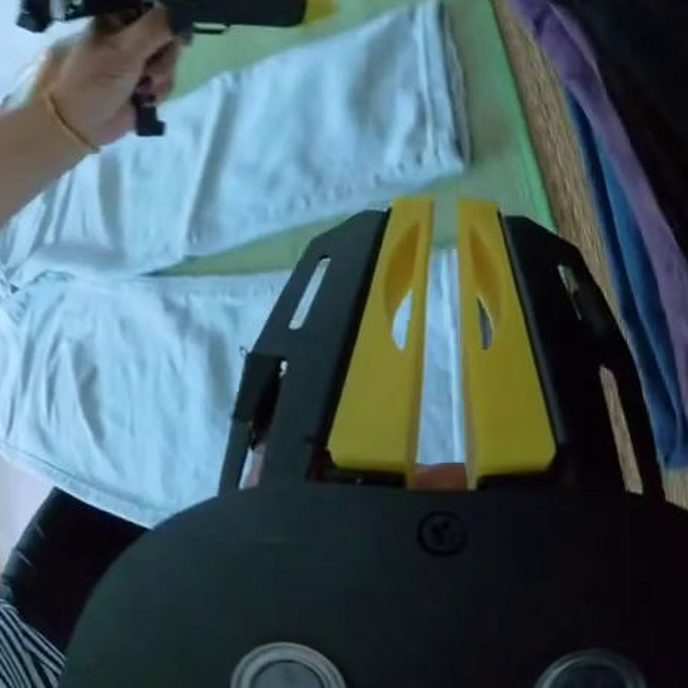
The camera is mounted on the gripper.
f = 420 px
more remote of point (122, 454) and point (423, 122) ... point (122, 454)
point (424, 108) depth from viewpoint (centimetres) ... 37.4
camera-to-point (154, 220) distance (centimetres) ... 58.4
